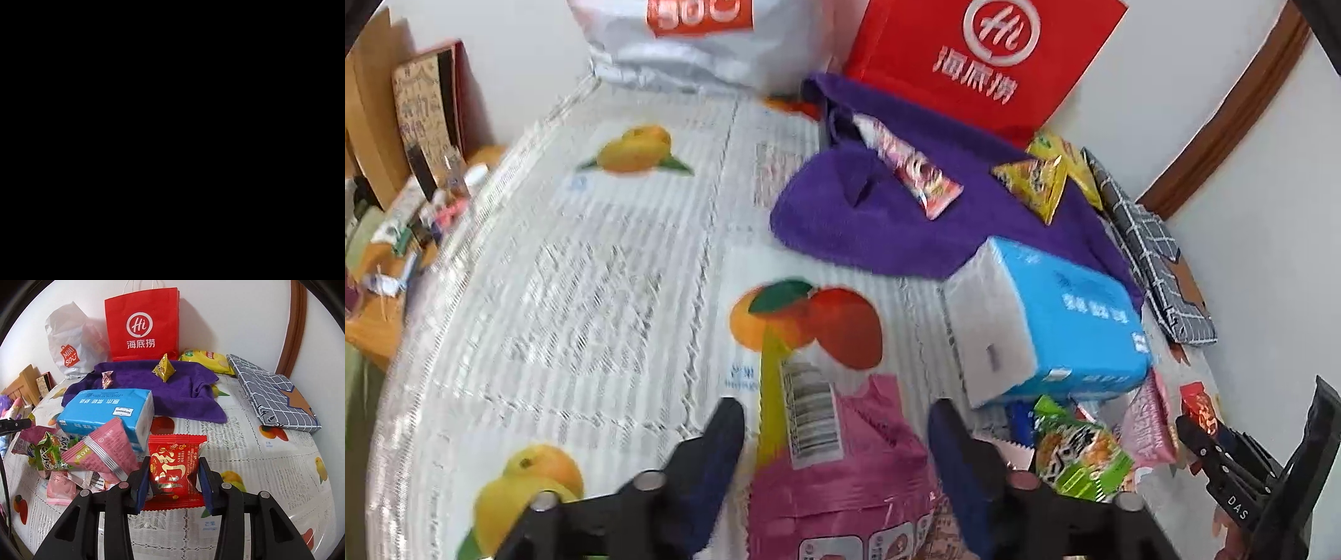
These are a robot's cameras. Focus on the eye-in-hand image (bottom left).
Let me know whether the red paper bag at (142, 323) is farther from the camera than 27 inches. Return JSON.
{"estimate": false}

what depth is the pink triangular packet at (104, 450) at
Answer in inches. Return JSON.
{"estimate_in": 4.5}

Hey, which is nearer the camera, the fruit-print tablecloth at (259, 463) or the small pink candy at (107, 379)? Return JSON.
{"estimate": "fruit-print tablecloth"}

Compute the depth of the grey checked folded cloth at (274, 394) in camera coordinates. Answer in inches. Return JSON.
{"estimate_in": 11.5}

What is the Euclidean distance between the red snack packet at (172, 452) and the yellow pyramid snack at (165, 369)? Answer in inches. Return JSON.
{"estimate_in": 10.1}

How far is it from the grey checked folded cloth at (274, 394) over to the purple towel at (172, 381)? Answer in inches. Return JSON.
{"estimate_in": 11.3}

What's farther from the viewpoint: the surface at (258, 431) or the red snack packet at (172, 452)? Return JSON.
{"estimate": "surface at (258, 431)"}

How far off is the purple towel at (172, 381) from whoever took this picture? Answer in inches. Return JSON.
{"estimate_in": 12.7}

